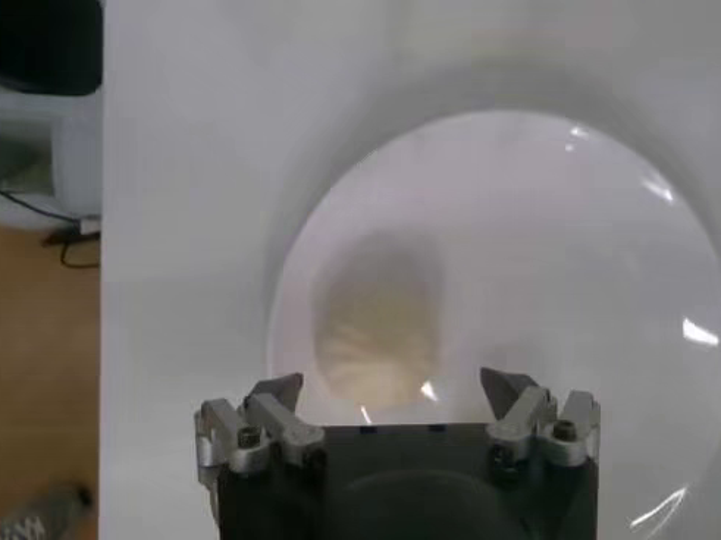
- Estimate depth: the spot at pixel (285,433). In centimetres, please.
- I'd estimate 15.7 centimetres.
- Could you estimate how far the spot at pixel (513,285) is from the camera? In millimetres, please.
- Its depth is about 337 millimetres.
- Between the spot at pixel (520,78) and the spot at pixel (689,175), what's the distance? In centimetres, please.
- Close to 14.5 centimetres.
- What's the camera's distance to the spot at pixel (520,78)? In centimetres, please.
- It's about 34.5 centimetres away.
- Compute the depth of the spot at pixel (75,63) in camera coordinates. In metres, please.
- 0.813 metres from the camera.
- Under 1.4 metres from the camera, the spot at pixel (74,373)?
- Yep
